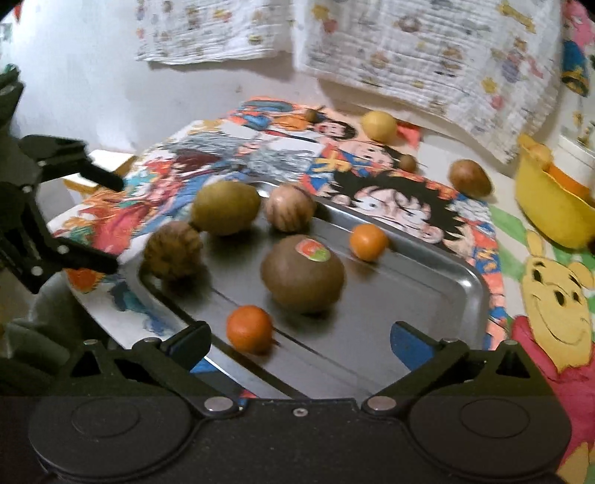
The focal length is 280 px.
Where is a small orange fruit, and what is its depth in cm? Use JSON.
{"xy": [368, 241], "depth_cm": 24.4}
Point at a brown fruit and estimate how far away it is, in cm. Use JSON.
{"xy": [302, 274], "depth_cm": 19.2}
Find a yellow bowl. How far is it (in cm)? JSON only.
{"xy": [534, 195], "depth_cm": 29.1}
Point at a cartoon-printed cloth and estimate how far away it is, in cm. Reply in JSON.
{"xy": [478, 64], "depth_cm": 29.6}
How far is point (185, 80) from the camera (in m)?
0.581
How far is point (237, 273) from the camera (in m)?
0.246
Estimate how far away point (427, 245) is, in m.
0.259
